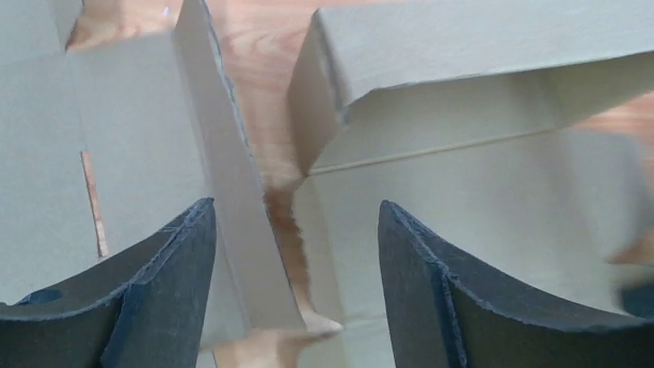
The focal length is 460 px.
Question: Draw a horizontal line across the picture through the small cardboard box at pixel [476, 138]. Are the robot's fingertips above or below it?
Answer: below

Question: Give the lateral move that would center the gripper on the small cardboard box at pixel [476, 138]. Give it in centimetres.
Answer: right 11.3

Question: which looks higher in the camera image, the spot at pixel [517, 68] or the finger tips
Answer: the spot at pixel [517, 68]

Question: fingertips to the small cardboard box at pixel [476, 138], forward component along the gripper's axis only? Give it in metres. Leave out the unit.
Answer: 0.114

